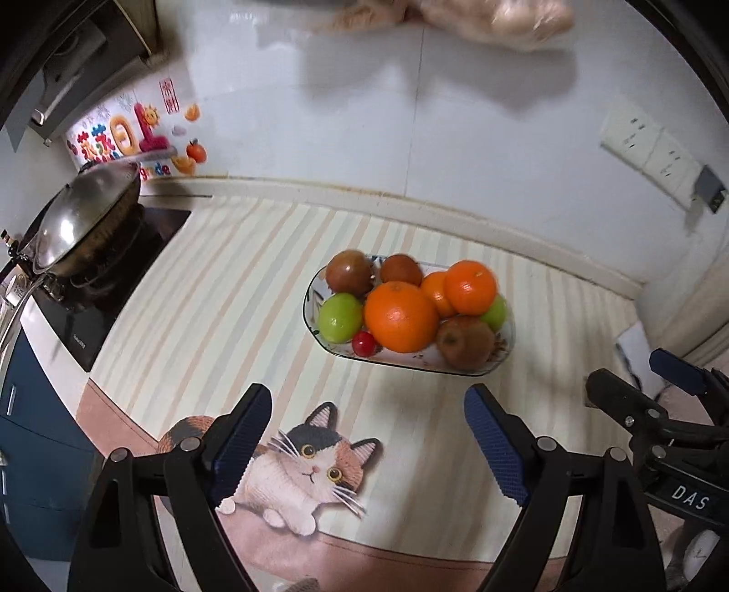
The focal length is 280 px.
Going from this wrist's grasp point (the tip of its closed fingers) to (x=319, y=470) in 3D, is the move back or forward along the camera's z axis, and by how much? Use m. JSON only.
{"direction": "forward", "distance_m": 0.146}

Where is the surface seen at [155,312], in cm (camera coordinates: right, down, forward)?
(-36.1, 0.7, 37.9)

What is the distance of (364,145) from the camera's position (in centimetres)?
38.9

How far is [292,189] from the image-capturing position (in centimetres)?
48.9

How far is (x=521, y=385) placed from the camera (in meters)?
0.331

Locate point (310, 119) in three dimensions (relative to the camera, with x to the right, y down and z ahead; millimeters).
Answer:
(-89, -301, 366)

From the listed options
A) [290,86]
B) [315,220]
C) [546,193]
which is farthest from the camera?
[315,220]

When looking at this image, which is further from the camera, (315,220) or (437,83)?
(315,220)

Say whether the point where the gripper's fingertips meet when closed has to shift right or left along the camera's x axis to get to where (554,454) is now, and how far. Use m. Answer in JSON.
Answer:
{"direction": "right", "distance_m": 0.061}

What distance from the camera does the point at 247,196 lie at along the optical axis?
52.8cm

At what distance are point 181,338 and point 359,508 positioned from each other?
1.124 feet

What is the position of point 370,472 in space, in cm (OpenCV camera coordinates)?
(0.5, 18.5, 27.8)

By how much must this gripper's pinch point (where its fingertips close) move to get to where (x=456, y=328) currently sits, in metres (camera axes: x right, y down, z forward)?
(0.098, -0.014, 0.164)

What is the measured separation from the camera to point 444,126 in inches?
12.77

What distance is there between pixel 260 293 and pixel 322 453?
9.76 inches

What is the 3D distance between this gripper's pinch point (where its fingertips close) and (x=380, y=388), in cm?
21.2

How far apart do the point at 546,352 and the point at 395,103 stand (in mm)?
424

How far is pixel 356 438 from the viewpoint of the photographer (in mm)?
299

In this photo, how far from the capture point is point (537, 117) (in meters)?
0.259

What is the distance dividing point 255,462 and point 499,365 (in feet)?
1.105

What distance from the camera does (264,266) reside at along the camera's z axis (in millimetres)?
430

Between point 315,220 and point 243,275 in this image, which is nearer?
point 243,275

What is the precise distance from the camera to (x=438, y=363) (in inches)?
13.01

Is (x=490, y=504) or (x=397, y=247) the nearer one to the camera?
(x=490, y=504)

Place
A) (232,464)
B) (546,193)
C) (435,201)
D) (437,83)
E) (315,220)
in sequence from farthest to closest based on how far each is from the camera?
1. (315,220)
2. (435,201)
3. (546,193)
4. (437,83)
5. (232,464)

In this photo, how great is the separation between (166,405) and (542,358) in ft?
1.795

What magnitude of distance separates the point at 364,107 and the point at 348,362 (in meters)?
0.362
